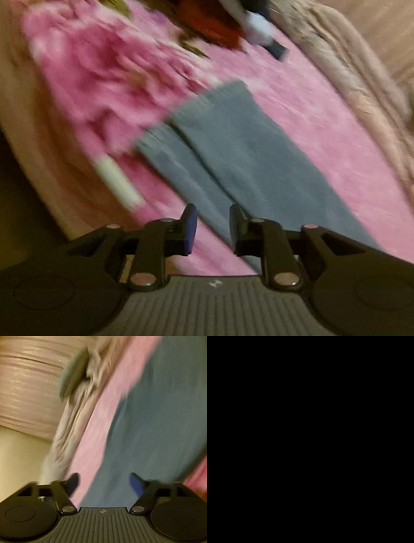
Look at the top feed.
Any idea how far the bed at (334,124) is from the jeans at (246,154) (cm)? Number only. 36.7
Compute the depth of the spot at (161,104) in camera coordinates. I need it in cm. Number only. 23.2
Which has the lower depth value, the jeans at (246,154) or the bed at (334,124)? jeans
